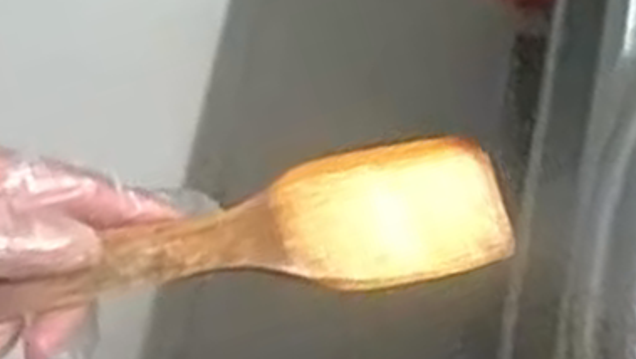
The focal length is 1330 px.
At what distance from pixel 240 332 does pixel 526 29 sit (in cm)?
42.4

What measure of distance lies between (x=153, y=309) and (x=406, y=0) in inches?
16.75

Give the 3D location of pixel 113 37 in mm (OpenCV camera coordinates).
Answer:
(-234, -162, 1511)

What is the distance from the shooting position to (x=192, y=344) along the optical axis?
1360 mm

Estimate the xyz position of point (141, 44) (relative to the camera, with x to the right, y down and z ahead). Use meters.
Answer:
(-0.201, -0.154, 1.507)

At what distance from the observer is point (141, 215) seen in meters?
0.468

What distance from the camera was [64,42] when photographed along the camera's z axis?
4.961 feet

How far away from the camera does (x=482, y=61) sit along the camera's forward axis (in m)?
1.381

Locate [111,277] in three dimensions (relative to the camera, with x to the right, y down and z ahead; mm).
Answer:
(-71, 34, 460)

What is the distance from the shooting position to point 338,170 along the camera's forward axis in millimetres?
501

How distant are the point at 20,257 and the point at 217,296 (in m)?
0.932

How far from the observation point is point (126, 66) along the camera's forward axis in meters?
1.506

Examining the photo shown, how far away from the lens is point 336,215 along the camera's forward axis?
0.489 metres

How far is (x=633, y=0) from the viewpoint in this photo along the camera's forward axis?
68.4 cm

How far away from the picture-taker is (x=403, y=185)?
1.644 feet

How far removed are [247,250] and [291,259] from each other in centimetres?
1.6
